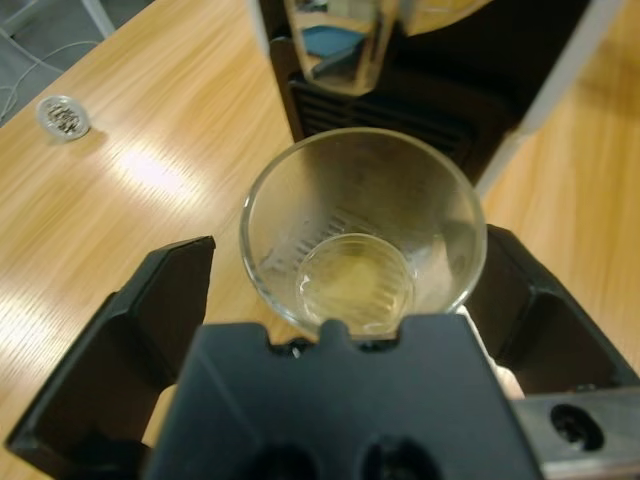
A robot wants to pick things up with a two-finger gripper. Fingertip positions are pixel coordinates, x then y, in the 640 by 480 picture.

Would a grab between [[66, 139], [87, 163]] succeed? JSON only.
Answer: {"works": false, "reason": "misses"}

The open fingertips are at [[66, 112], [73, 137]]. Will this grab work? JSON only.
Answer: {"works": true}

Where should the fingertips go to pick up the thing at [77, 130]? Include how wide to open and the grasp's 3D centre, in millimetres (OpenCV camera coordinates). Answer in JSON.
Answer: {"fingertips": [[42, 133], [99, 111]], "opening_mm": 52, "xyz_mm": [-226, -121, 257]}

